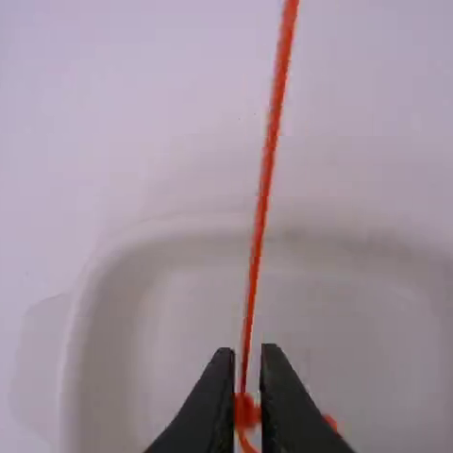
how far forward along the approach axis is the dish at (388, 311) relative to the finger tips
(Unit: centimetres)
7.9 centimetres.

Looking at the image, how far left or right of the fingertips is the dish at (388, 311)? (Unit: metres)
Right: 0.070 metres.

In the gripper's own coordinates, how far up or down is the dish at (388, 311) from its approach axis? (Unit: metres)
Down: 0.045 metres.

